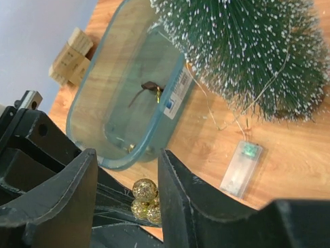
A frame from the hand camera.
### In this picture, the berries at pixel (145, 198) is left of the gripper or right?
Hmm, right.

